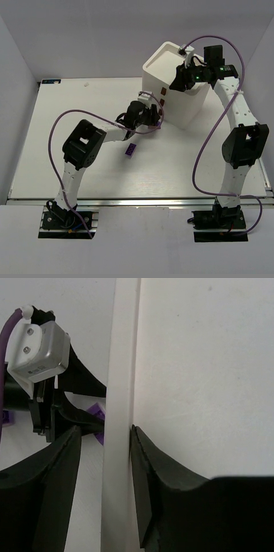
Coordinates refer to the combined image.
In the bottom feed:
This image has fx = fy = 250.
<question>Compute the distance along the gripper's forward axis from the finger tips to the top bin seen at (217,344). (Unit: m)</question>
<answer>~0.039 metres</answer>
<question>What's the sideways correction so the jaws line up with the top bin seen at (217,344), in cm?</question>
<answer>right by 6.6 centimetres</answer>
